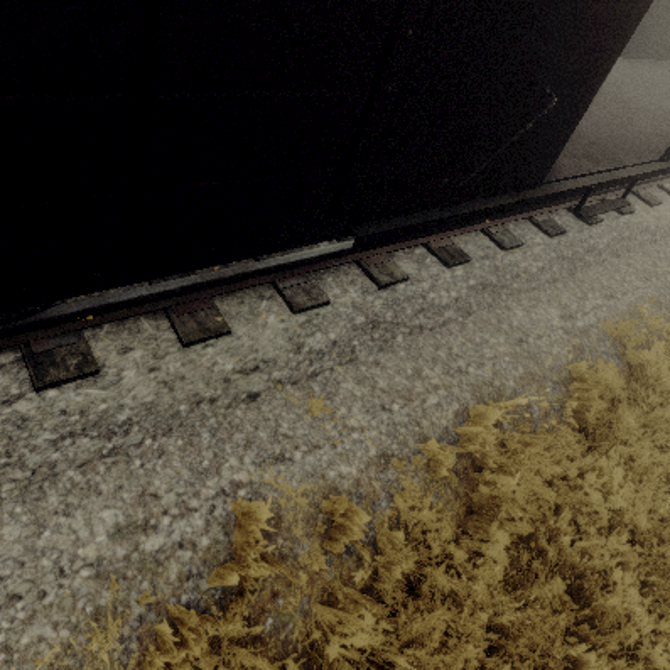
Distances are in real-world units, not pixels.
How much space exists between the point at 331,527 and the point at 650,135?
23.1ft

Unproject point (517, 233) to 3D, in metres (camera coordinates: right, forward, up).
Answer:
(2.39, 6.99, 1.36)

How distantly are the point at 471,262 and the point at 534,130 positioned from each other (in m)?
2.12

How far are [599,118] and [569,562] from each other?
588cm

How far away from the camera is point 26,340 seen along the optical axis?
12.6ft

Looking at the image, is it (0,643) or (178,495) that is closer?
(0,643)

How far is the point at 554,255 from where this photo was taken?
6.92 meters

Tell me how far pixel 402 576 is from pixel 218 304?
98.9 inches

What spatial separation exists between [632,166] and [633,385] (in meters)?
2.62

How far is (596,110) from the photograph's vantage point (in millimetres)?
7557

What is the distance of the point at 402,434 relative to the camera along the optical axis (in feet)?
14.9

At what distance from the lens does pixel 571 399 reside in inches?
222

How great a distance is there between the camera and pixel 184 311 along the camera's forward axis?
4.42 meters

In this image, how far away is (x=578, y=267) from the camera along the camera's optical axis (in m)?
7.06

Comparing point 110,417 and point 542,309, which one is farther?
point 542,309

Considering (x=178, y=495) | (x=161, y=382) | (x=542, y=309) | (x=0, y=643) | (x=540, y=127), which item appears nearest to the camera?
(x=0, y=643)

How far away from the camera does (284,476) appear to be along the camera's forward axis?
398 centimetres

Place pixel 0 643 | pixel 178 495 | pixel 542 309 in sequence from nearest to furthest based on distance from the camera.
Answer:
pixel 0 643 < pixel 178 495 < pixel 542 309

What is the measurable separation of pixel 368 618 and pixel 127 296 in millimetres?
2751

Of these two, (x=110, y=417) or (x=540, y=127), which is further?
(x=540, y=127)

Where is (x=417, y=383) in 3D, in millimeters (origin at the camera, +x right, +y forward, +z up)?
(731, 4917, -400)

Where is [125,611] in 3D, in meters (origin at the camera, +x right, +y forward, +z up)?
(-1.17, 3.26, -1.51)

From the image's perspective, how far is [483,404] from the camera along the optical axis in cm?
507
